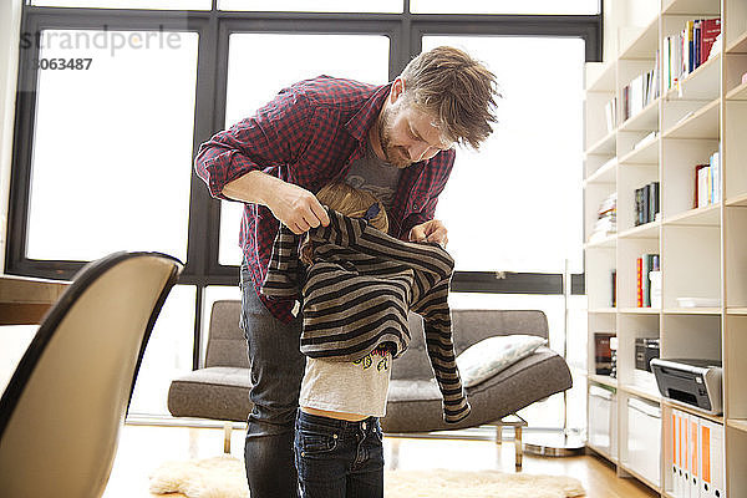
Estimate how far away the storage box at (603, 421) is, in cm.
370.3
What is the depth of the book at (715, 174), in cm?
268.2
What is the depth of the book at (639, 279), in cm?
345.1
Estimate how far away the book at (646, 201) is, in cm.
335.4
